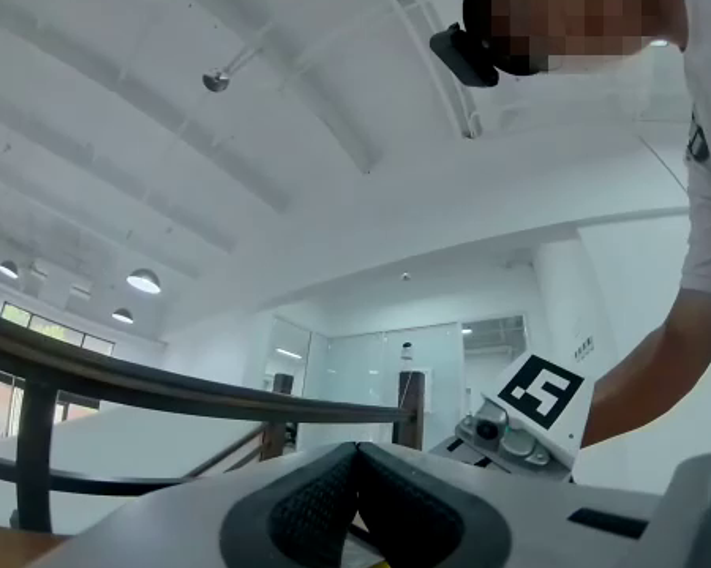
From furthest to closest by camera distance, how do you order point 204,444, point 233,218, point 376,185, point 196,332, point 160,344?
point 160,344 > point 196,332 > point 233,218 > point 376,185 > point 204,444

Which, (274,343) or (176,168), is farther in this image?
(274,343)

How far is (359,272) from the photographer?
8.435 ft

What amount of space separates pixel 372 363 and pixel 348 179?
3285 millimetres

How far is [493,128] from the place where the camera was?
2.320 meters

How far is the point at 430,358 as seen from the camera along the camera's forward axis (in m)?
3.948

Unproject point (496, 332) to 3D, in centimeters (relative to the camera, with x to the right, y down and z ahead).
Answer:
(262.3, 81.5, 397.0)

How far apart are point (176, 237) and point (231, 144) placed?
2494 mm

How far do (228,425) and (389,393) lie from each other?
9.473 feet

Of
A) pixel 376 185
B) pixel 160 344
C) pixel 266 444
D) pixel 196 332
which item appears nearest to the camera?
pixel 266 444

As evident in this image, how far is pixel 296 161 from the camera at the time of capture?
3305 mm

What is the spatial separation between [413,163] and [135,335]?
8144 millimetres

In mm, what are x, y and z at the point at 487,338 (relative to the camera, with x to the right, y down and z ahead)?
(2572, 987, 4195)

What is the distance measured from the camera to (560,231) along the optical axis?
1.653 m

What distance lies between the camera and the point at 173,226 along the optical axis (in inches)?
159.85

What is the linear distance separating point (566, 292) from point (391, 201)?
7.337ft

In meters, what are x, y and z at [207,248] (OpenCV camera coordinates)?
(-3.134, -0.852, 4.710)

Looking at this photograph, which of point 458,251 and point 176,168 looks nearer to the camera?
point 458,251

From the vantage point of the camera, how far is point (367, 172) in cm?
325.0

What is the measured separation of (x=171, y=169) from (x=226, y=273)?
222.6cm

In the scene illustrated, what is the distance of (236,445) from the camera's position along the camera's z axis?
1.843 metres

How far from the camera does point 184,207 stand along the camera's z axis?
149.93 inches

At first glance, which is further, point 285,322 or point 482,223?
point 285,322
